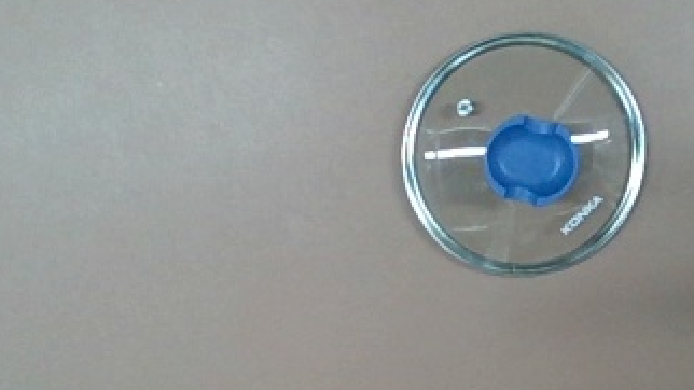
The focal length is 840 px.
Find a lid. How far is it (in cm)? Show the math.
Location: (522, 156)
Endpoints: (401, 154), (643, 154)
Span in the image = 643 − 401 = 242 px
Actual span ≈ 17.3 cm
Distance = focal length × actual span / span in the image = 840 × 17.3 / 242 = 60.0 cm
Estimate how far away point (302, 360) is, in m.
0.636
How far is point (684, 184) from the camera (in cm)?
60.3
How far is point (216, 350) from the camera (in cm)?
63.6
